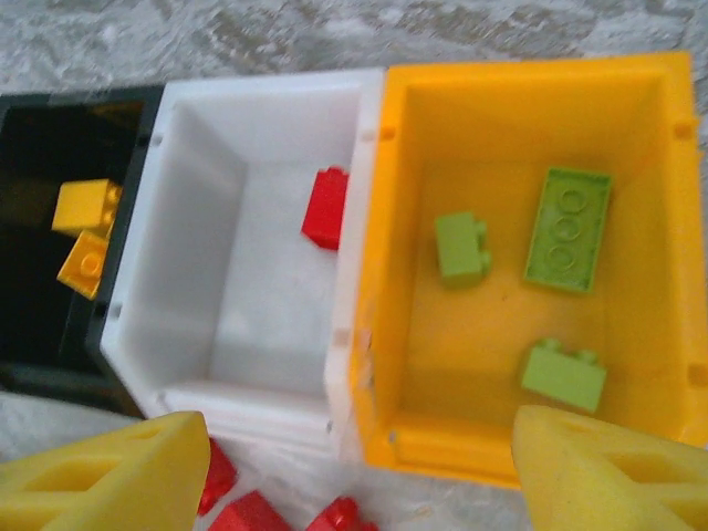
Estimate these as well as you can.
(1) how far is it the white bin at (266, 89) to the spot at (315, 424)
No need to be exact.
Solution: 16 cm
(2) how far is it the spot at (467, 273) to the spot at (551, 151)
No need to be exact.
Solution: 8 cm
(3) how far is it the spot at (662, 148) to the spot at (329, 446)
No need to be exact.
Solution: 19 cm
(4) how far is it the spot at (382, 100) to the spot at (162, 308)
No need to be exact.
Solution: 15 cm
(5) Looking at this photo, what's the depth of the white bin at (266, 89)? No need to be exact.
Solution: 21 cm
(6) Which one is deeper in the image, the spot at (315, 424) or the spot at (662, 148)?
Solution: the spot at (315, 424)
